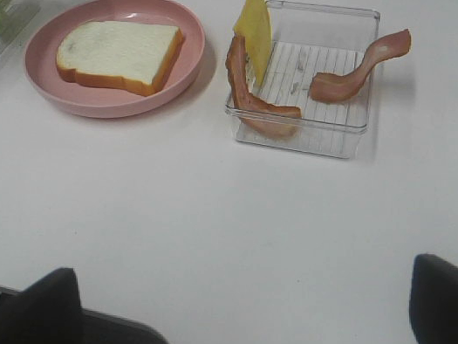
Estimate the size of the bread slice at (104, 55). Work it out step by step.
True span ≈ 12.9 cm
Edge pixels: (57, 52), (173, 61)
Span in the image = √((173 − 57)² + (61 − 52)²) = 116 px
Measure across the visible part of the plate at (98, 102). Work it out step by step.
True span ≈ 19.4 cm
Edge pixels: (25, 72), (204, 42)
Span in the image = √((204 − 25)² + (72 − 42)²) = 181 px
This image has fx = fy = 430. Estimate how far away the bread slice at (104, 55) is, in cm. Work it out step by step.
Distance = focal length × true span / span in the image = 430 × 12.9 / 116 = 47.8 cm
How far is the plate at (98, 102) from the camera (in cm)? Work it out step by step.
Distance = focal length × true span / span in the image = 430 × 19.4 / 181 = 46.1 cm
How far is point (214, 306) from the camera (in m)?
0.337
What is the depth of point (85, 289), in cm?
35.0
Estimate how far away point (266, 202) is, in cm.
39.3
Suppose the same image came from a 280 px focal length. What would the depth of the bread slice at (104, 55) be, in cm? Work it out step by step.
Distance = focal length × true span / span in the image = 280 × 12.9 / 116 = 31.1 cm
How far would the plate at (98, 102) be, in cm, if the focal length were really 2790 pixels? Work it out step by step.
Distance = focal length × true span / span in the image = 2790 × 19.4 / 181 = 299.0 cm
